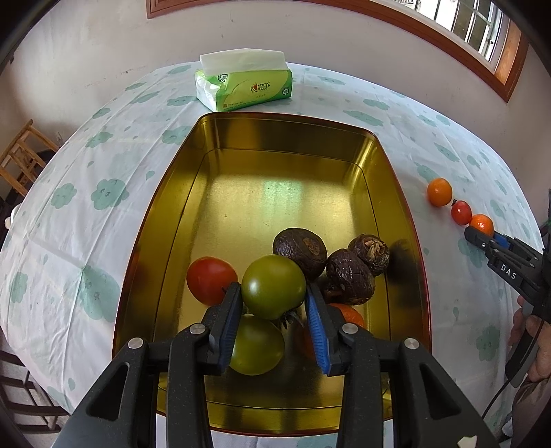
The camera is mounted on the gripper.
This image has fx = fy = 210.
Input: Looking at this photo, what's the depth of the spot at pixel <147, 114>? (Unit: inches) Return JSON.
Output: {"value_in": 10.6}
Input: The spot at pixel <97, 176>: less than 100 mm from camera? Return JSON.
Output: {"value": false}
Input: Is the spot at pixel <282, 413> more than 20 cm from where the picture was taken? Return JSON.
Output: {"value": false}
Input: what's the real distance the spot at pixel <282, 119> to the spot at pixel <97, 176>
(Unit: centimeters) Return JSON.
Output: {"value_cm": 24.0}
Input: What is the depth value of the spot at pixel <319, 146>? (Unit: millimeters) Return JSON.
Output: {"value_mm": 209}
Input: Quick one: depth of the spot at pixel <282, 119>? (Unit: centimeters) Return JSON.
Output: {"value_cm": 18.4}
